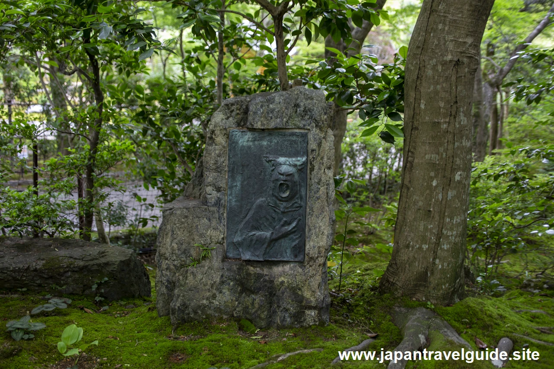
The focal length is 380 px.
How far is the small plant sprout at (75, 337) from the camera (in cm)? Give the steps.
Endpoints: (72, 324), (96, 345)
Physical span ≈ 18.2 cm
Span in pixels = √((96 − 72)² + (345 − 324)²) = 32 px
Distance from the camera = focal length × physical span ÷ span in pixels = 380 × 18.2 ÷ 32 = 216.1 cm
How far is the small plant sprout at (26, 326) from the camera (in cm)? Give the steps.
Endpoints: (11, 336), (45, 324)
Physical span ≈ 25.5 cm
Span in pixels = √((45 − 11)² + (336 − 324)²) = 36 px
Distance from the camera = focal length × physical span ÷ span in pixels = 380 × 25.5 ÷ 36 = 269.2 cm
